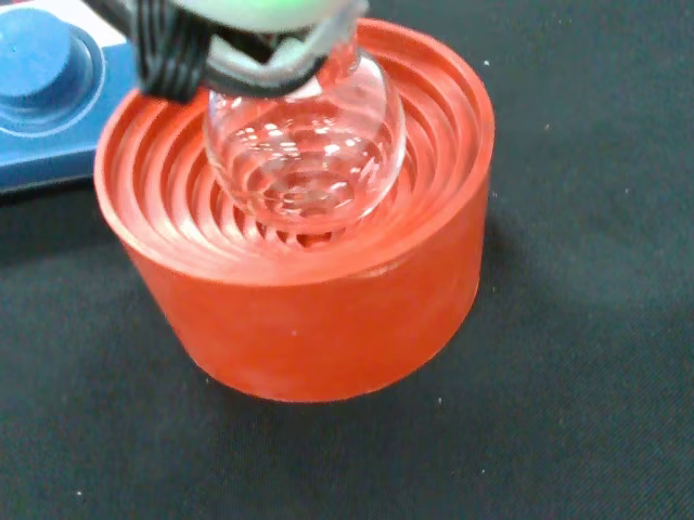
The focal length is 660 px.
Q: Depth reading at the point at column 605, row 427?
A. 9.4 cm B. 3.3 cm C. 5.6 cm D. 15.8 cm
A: D
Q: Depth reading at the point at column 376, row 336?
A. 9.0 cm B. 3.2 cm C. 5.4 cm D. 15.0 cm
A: D
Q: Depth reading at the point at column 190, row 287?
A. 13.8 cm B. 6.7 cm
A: A
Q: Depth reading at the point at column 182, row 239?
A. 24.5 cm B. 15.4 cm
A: B
